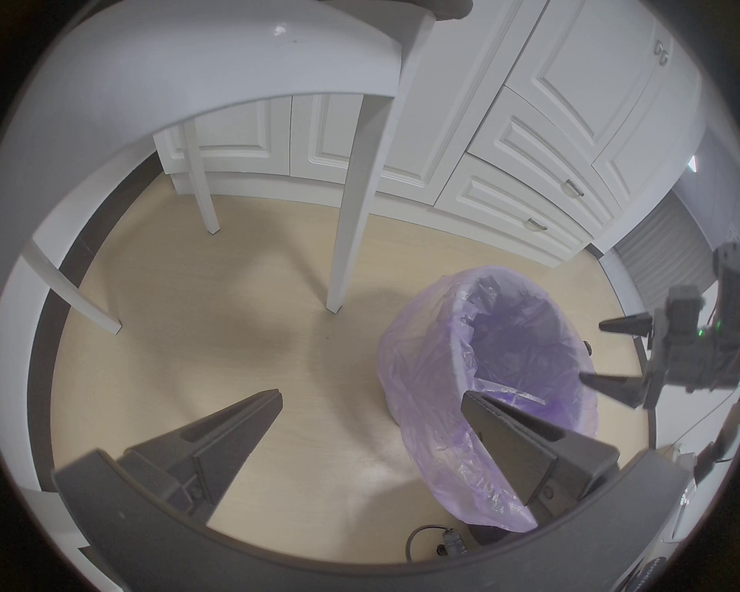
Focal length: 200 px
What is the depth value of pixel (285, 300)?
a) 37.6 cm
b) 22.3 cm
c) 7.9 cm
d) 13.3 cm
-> a)
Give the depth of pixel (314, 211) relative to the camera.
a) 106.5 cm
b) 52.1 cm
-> b)
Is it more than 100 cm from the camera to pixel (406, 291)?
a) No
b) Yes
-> a)
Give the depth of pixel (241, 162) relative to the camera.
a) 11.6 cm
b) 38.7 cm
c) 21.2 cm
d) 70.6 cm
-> b)
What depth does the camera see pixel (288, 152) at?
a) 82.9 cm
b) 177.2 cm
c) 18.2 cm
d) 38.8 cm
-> d)
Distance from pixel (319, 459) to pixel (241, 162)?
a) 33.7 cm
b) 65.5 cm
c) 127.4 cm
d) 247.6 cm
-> b)
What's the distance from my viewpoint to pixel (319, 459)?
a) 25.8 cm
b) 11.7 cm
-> a)
